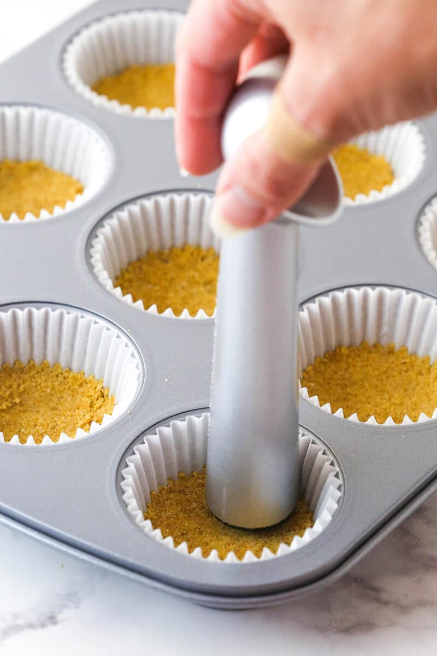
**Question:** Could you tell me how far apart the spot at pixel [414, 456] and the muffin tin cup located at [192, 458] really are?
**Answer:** 0.073 metres

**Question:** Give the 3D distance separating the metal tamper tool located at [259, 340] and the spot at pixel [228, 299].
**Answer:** 0.014 metres

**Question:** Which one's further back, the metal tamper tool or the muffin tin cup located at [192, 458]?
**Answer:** the muffin tin cup

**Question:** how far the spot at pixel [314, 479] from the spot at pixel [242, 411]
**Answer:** 0.047 metres

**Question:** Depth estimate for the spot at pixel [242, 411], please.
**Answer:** 0.406 metres

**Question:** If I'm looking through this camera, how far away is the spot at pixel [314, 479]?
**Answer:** 0.439 metres

